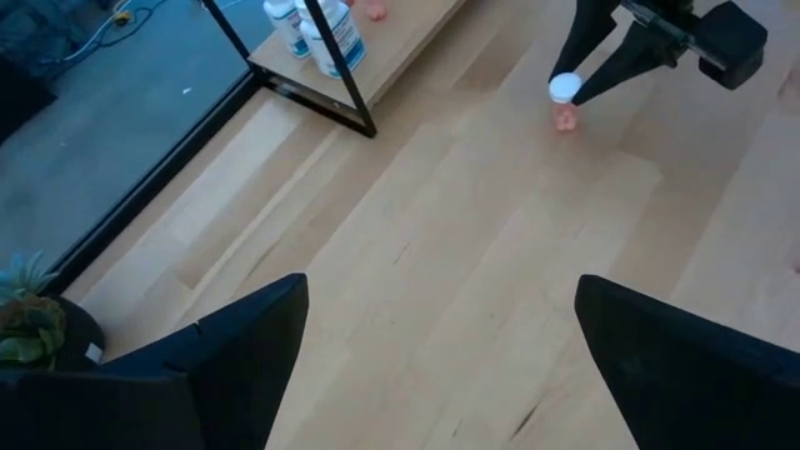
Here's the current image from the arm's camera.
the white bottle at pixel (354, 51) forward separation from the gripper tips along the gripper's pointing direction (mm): 383
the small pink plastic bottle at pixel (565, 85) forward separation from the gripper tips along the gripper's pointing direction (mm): 276
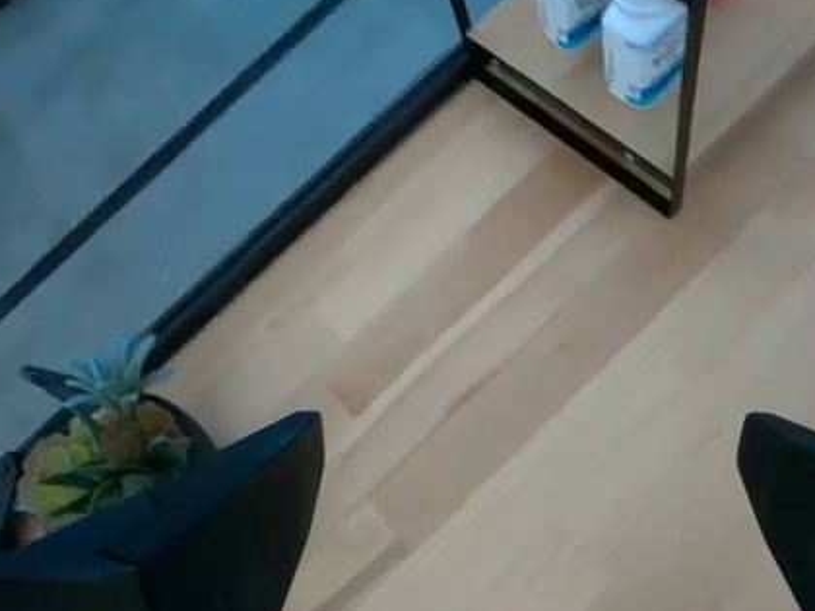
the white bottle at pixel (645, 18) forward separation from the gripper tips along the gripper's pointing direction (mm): 290
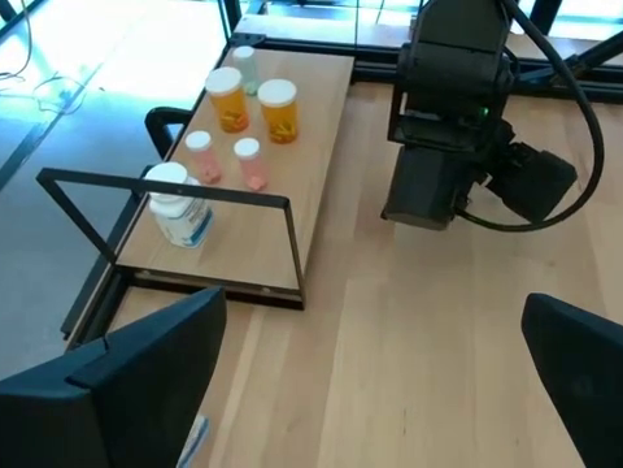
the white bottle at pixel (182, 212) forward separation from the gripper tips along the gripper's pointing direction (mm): 287
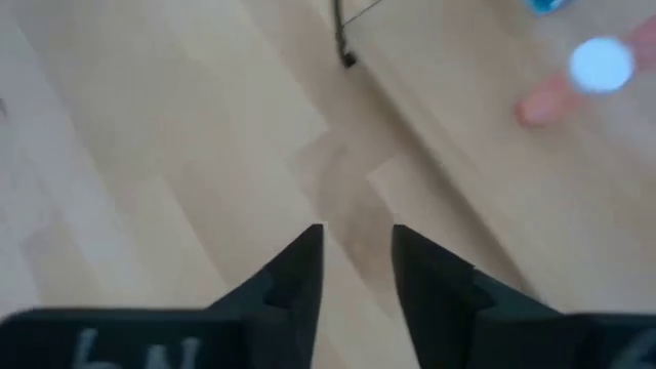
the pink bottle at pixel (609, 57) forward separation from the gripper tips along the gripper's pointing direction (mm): 69
